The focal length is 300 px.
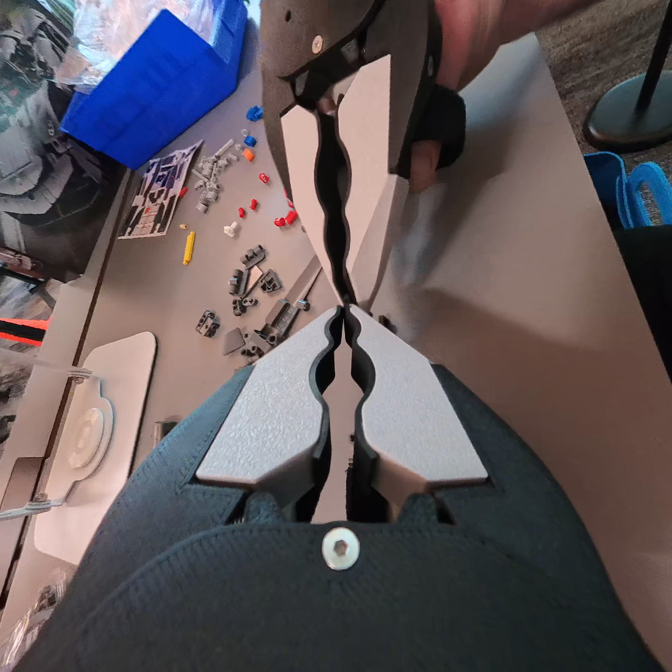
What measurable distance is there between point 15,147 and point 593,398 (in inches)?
29.34

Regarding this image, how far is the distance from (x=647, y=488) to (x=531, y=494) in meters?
0.101

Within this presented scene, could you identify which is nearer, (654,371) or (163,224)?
(654,371)

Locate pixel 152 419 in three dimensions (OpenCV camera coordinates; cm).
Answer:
(-17.9, 8.2, 29.8)

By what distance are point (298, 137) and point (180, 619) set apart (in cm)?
17.2

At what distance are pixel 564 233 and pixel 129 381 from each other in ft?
1.323

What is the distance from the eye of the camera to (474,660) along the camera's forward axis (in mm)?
38

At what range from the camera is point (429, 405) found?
0.262 feet

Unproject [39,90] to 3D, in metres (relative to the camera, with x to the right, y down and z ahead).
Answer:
(-0.461, -0.382, 0.486)

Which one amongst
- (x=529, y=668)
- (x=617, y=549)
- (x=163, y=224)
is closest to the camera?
(x=529, y=668)

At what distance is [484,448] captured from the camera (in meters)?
0.068

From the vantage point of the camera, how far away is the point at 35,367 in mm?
516

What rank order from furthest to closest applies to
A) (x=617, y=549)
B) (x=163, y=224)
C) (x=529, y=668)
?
(x=163, y=224)
(x=617, y=549)
(x=529, y=668)

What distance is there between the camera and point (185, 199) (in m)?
0.411

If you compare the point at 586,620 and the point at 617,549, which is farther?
the point at 617,549

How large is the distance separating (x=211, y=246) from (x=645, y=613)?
39.7 cm

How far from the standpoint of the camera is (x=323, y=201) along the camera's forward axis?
147 millimetres

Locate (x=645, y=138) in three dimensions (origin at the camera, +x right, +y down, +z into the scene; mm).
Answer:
(815, -518, 779)

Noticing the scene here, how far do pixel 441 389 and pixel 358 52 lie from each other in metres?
0.133

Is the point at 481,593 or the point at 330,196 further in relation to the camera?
the point at 330,196

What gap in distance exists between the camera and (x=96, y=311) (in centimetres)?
45.4

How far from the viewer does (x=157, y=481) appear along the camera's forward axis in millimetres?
64

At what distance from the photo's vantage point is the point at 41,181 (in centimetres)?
49.0
